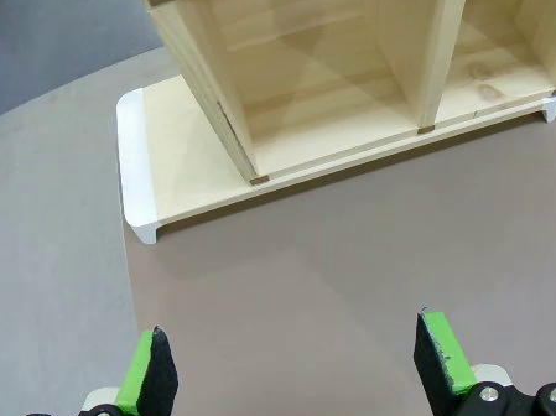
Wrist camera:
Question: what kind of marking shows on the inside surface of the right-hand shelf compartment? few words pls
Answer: wood grain with knots

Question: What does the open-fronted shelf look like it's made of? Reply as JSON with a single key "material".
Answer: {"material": "wood"}

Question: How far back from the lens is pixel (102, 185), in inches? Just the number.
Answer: 59.7

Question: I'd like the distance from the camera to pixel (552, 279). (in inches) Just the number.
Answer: 17.6

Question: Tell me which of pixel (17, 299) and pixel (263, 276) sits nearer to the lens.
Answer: pixel (263, 276)

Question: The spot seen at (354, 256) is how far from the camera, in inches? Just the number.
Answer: 19.6

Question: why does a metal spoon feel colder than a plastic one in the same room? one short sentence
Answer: Metal conducts heat away from your hand faster than plastic does.

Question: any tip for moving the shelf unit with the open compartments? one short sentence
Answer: Support it from the base and keep it level so that anything loose doesn't slide out.

